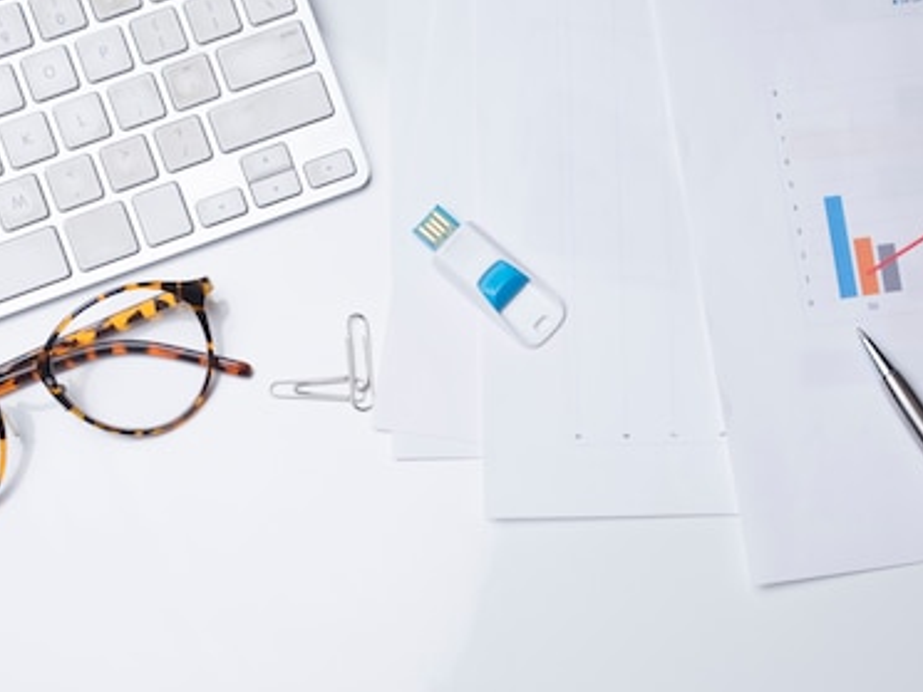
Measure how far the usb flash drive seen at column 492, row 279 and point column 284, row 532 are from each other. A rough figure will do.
106 millimeters
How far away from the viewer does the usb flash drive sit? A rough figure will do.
623 millimeters
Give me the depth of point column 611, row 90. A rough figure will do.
643 millimeters
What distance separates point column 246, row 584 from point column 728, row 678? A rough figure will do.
158 millimeters
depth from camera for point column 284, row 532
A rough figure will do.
627 millimeters
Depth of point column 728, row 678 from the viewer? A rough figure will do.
621 millimeters
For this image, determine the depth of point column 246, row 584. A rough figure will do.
626 millimeters
